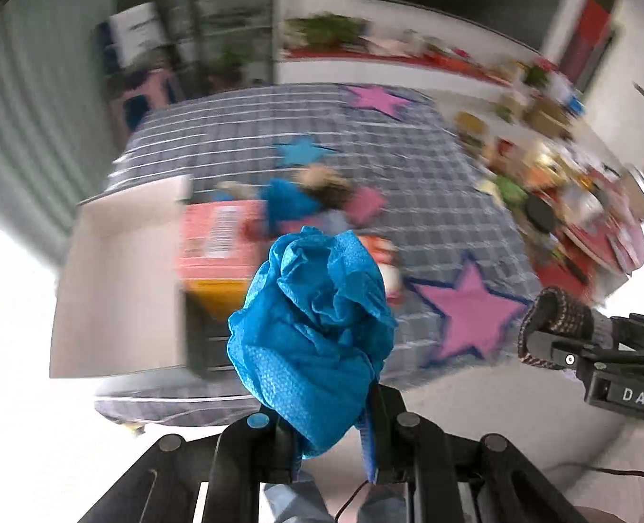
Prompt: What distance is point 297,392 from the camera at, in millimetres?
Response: around 74 mm

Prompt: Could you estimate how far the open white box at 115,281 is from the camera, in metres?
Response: around 0.385 m

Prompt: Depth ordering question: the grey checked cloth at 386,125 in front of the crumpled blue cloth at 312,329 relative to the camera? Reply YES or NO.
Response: NO

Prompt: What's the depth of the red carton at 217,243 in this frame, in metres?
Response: around 0.258 m

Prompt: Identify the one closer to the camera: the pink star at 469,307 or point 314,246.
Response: point 314,246

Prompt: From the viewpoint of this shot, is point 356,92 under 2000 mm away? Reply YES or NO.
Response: YES

